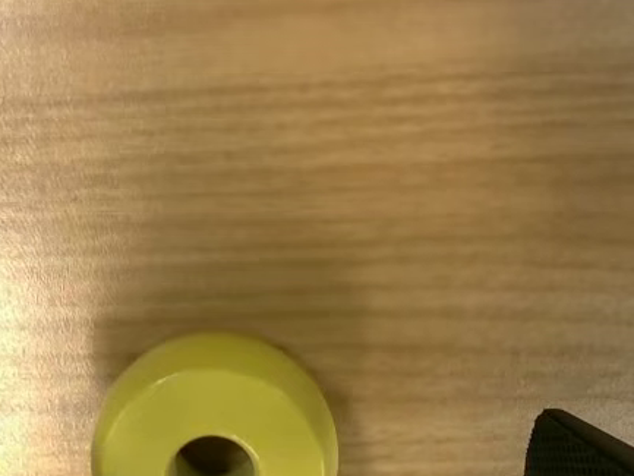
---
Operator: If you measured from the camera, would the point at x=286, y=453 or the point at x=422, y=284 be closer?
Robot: Going with the point at x=286, y=453.
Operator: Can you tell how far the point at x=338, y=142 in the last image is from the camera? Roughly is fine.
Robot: Approximately 12 cm.
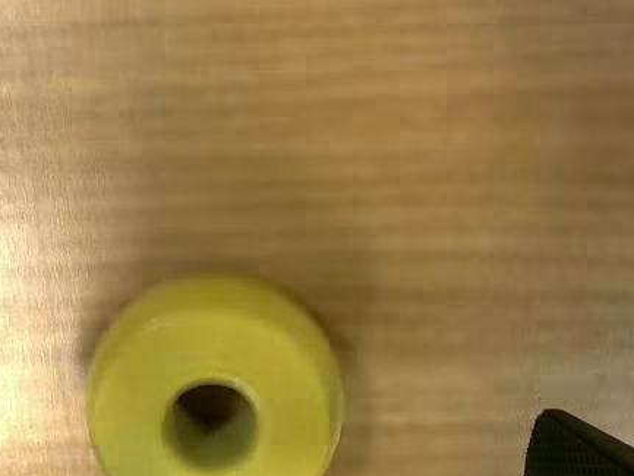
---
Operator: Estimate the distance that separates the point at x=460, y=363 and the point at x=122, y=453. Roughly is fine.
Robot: Approximately 7 cm.
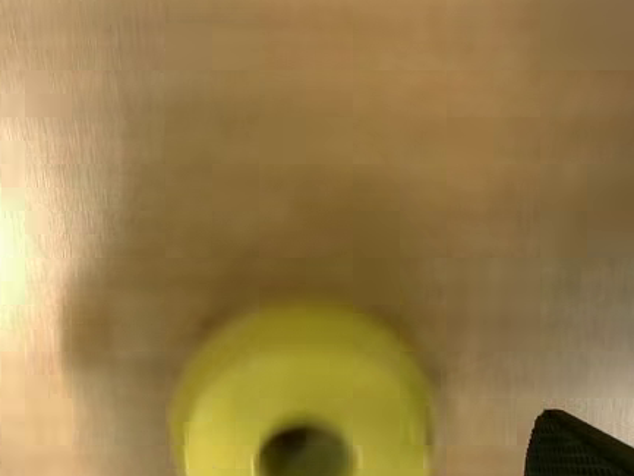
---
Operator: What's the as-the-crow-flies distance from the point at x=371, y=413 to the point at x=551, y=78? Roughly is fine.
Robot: Around 7 cm.
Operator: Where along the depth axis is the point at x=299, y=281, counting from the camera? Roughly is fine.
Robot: Looks like 11 cm.
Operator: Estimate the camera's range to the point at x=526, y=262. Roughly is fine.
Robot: 11 cm, roughly.
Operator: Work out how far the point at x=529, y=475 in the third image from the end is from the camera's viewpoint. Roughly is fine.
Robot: Estimated at 10 cm.
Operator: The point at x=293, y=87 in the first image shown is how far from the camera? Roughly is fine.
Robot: Somewhere near 12 cm.
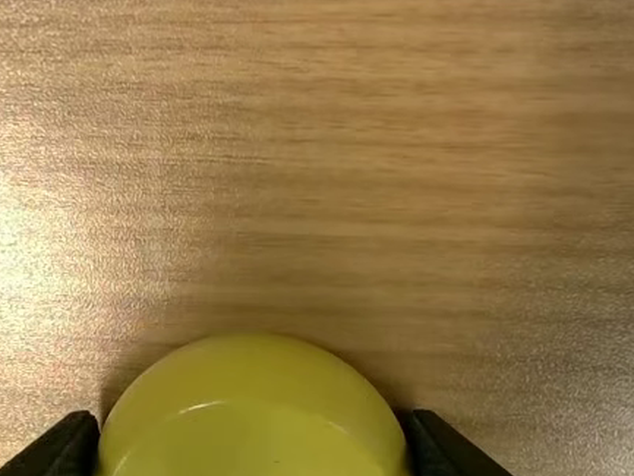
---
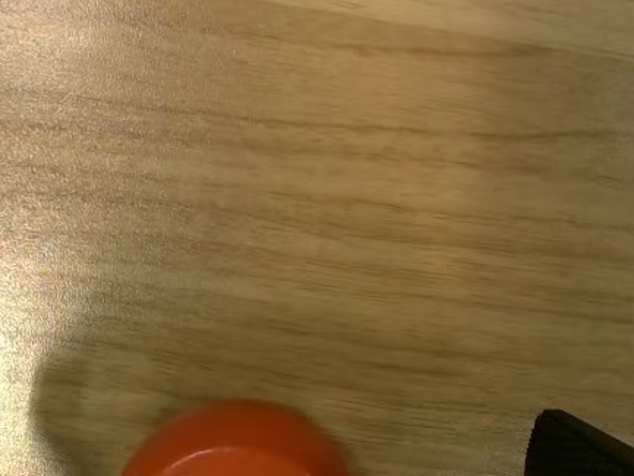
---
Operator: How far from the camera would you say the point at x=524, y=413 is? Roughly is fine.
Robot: Around 11 cm.
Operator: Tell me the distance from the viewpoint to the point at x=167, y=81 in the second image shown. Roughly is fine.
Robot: 11 cm, roughly.
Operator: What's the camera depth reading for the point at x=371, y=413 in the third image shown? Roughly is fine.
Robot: Roughly 10 cm from the viewpoint.
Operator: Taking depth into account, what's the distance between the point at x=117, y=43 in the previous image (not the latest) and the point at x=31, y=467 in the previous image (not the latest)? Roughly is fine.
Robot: Around 6 cm.
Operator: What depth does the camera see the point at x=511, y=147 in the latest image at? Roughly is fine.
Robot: Looks like 11 cm.
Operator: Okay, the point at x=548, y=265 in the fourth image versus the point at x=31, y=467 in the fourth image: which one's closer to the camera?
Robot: The point at x=31, y=467 in the fourth image is the nearer one.
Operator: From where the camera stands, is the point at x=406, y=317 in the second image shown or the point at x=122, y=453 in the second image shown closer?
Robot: The point at x=122, y=453 in the second image shown is closer.
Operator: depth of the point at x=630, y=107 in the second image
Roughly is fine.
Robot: Roughly 12 cm.
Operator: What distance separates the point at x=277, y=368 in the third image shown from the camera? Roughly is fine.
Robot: Around 9 cm.
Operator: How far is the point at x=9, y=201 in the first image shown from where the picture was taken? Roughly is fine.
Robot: 11 cm or so.
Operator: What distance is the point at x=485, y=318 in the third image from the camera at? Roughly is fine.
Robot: I'd say 12 cm.
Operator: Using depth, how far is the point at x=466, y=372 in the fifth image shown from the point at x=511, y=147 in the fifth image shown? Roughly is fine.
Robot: My estimate is 4 cm.
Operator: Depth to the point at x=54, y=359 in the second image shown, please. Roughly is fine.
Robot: The point at x=54, y=359 in the second image shown sits about 12 cm away.
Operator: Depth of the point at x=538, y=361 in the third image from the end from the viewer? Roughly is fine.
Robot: It's 12 cm away.
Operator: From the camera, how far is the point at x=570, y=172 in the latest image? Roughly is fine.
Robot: I'd say 11 cm.
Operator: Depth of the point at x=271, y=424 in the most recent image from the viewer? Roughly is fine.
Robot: Depth: 10 cm.
